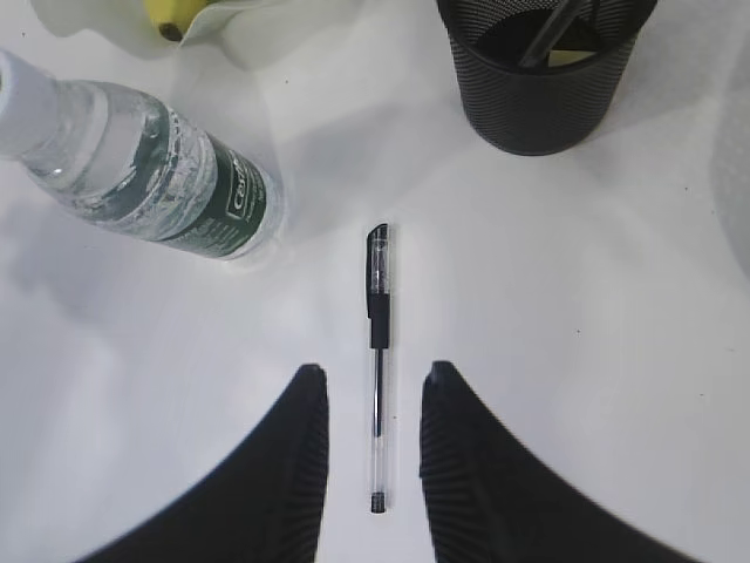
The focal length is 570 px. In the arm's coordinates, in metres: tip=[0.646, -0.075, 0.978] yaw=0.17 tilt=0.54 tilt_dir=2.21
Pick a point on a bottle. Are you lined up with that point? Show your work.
Bottle: pixel (113, 153)
Where the gripper would land: (457, 324)
Gap right in the image: about -0.115 m
Gap up in the image: about 0.069 m
Image right, in the arm's axes = (cos(yaw), sin(yaw)) = (cos(0.17), sin(0.17)) = (0.986, 0.169)
Image up, in the arm's axes = (-sin(yaw), cos(yaw)) = (-0.169, 0.986)
Move = gap right * image right + gap up * image up = -0.115 * (0.986, 0.169) + 0.069 * (-0.169, 0.986) = (-0.125, 0.049) m
New position = tip + move = (0.646, -0.075) + (-0.125, 0.049) = (0.521, -0.026) m
Length of the move = sqrt((-0.125)^2 + 0.049^2) = 0.134 m
Lined up (within 0.02 m)? 0.134 >= 0.02, so no
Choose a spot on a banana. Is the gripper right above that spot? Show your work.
Banana: pixel (176, 18)
Where the gripper would land: (457, 324)
Gap right in the image: about -0.150 m
Gap up in the image: about 0.169 m
Image right, in the arm's axes = (cos(yaw), sin(yaw)) = (cos(0.17), sin(0.17)) = (0.986, 0.169)
Image up, in the arm's axes = (-sin(yaw), cos(yaw)) = (-0.169, 0.986)
Move = gap right * image right + gap up * image up = -0.150 * (0.986, 0.169) + 0.169 * (-0.169, 0.986) = (-0.176, 0.141) m
New position = tip + move = (0.646, -0.075) + (-0.176, 0.141) = (0.470, 0.066) m
Length of the move = sqrt((-0.176)^2 + 0.141^2) = 0.226 m
Lined up (within 0.02 m)? 0.226 >= 0.02, so no
